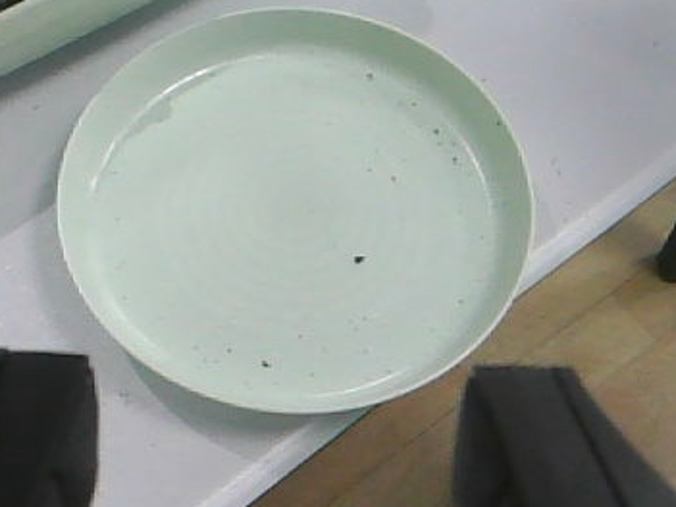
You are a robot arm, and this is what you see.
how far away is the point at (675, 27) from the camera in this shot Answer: 451 mm.
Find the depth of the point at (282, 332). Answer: 353 mm.
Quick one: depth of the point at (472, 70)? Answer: 429 mm.
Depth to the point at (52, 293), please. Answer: 359 mm.
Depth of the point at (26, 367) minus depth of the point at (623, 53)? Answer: -333 mm.
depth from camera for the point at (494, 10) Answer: 448 mm.
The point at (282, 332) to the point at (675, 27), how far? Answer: 244 mm.
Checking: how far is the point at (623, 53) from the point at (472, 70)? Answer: 72 mm.
